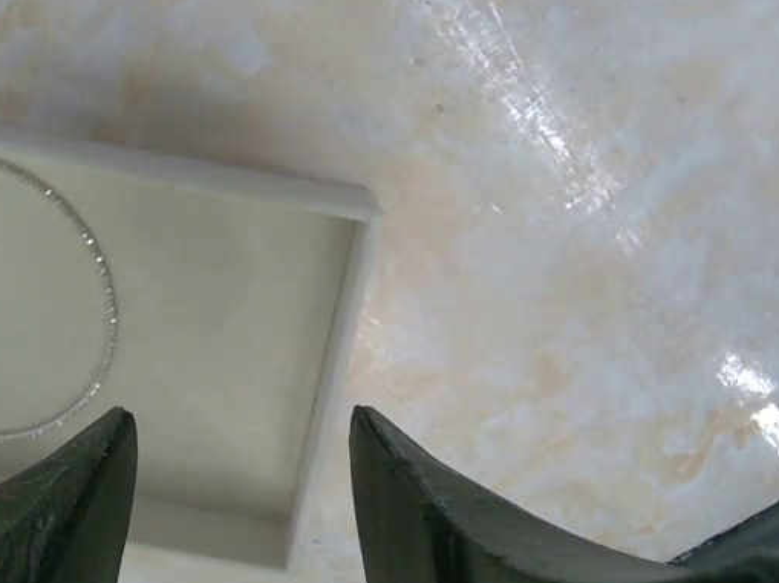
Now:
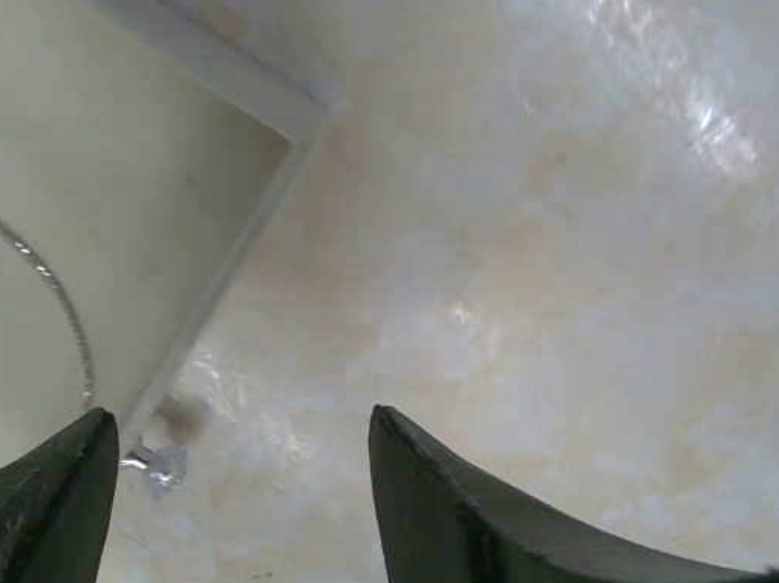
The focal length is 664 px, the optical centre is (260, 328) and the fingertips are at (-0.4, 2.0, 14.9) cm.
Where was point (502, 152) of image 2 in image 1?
[395, 100]
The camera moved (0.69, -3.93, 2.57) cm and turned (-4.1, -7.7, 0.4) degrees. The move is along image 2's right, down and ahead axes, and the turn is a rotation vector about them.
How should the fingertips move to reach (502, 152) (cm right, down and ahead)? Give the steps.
Same point in image 1: (395, 100)
Lens distortion: small
Without the rotation = (395, 100) rotated by (4.1, 7.7, -0.4) degrees = (495, 34)
Disparity in y = 34 - 152 = -118 px
Pixels from centre = 34 - 328 = -294 px
Depth = (focal length · move down - pixels from centre · move ahead) / disparity = (664 · (-3.93) - (-294) · 2.57) / (-118) = (-2609.52 - (-755.58)) / (-118) = -1853.94 / (-118) = 15.7 cm
Right of the camera = (x - centre x) · depth / focal length = (502 - 260) · 15.7 / 664 = 5.7 cm
Down from the camera = (y - centre y) · depth / focal length = (152 - 328) · 15.7 / 664 = -4.2 cm
Offset = (right, down, depth) - fingertips = (5.7, -4.2, 15.7) - (-0.4, 2.0, 14.9) = (6.1, -6.2, 0.8) cm
If I closed now, would that point be between the fingertips? no
